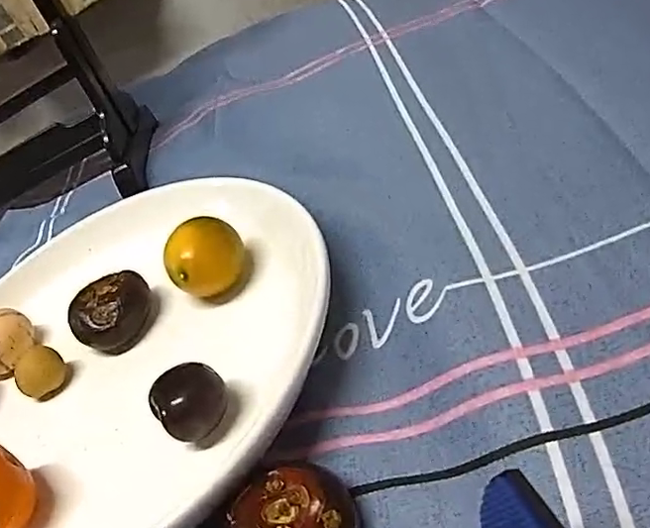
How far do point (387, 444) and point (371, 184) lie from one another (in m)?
0.150

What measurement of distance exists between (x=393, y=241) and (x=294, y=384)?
0.321 feet

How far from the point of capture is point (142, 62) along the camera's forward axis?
109.0cm

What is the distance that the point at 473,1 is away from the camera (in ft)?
1.433

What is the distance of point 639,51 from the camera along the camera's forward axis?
307 mm

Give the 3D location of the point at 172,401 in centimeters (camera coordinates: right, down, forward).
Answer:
(-5.5, 5.0, 21.3)

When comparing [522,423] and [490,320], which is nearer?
[522,423]

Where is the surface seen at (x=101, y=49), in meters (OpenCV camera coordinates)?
(-0.415, -0.421, 1.063)

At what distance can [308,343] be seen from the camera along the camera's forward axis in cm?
20.4

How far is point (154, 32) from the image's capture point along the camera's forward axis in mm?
1055

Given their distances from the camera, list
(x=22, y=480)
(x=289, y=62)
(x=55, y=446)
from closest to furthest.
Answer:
(x=22, y=480)
(x=55, y=446)
(x=289, y=62)

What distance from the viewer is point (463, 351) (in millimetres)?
208

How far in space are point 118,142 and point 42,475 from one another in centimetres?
29.2

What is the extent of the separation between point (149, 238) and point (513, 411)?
9.38 inches

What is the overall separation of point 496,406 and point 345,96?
264 mm

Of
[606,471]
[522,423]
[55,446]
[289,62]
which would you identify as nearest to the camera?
[606,471]

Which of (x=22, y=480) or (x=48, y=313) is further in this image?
(x=48, y=313)

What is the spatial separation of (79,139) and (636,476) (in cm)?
48.1

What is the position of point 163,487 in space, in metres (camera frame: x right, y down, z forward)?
(-0.059, 0.084, 0.213)

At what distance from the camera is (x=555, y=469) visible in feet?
0.526

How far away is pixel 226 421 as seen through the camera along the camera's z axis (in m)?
0.227

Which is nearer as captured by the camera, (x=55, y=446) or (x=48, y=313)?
(x=55, y=446)

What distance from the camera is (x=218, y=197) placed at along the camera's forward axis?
0.322 m
